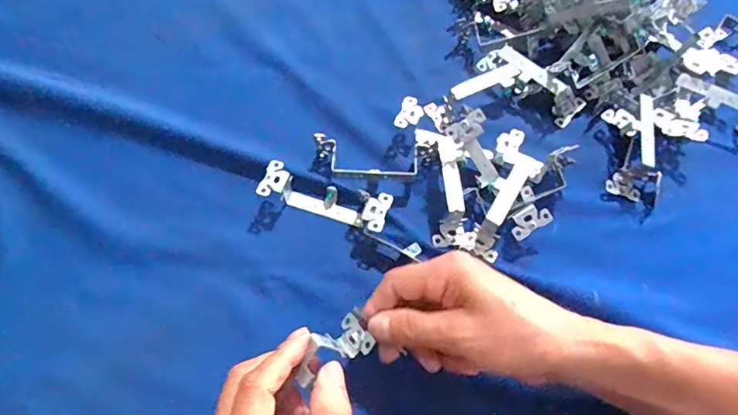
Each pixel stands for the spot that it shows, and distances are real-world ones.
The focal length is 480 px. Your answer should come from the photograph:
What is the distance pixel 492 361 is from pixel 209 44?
397 mm

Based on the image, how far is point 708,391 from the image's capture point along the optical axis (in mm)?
288

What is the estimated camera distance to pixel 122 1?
50.6cm

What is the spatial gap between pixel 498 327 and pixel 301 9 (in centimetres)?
37.9

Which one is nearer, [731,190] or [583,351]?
[583,351]

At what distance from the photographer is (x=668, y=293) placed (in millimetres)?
381

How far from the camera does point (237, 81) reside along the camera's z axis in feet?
1.517

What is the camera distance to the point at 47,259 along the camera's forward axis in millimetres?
379

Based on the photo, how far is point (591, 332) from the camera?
298mm

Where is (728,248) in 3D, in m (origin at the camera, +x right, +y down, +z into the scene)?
(0.300, 0.034, 0.403)

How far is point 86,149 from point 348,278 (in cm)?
26.0

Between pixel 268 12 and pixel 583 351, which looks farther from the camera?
pixel 268 12

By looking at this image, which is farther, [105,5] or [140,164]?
[105,5]

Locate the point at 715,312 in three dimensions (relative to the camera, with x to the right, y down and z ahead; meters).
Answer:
(0.270, 0.082, 0.377)

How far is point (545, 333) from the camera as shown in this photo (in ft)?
0.943

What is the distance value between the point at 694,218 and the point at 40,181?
1.834 feet

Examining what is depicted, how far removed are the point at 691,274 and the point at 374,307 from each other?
0.267m

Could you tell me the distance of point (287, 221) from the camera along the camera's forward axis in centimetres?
40.3

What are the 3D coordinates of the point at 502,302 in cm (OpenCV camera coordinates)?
(8.1, 5.8, 29.3)

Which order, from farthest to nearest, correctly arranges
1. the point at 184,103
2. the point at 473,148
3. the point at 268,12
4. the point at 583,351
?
the point at 268,12 > the point at 184,103 > the point at 473,148 > the point at 583,351

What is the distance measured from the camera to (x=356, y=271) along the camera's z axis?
0.381 m

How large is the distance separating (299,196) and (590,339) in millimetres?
243

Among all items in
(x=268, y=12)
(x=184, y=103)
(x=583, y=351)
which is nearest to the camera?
(x=583, y=351)
